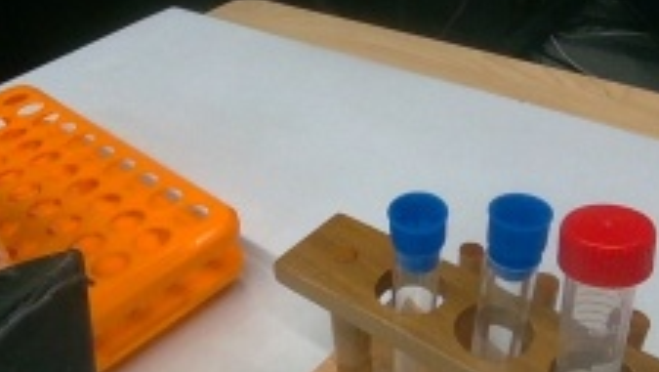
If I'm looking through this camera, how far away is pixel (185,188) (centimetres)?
32.4 centimetres.

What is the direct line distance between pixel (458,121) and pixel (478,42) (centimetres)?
134.7 centimetres.

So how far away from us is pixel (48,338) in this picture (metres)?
0.074 metres.

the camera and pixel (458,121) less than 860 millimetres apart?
Yes.

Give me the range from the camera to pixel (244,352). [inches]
11.6 inches.

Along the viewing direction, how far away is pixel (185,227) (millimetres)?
299 millimetres.

